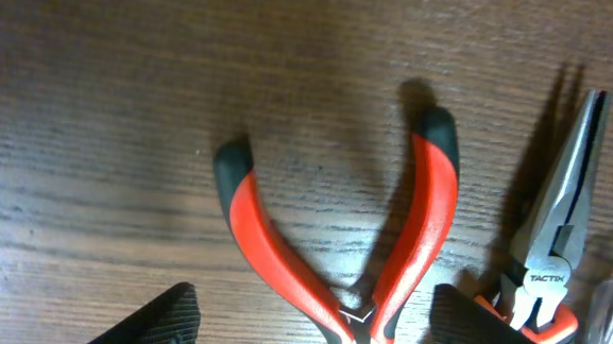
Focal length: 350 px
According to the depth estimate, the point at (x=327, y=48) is 4in from the camera.
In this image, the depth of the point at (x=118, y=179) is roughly 4in.
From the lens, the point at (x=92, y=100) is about 4in away.
